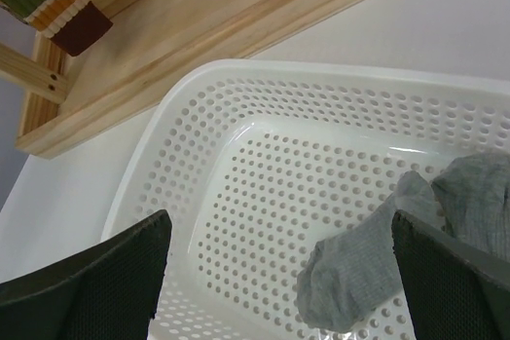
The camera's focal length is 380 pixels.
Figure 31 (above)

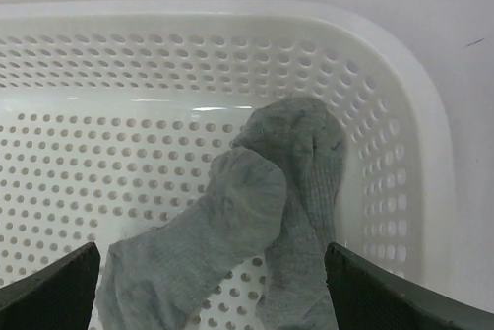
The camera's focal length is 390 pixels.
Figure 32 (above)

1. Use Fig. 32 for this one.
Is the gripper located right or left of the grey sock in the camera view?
Right.
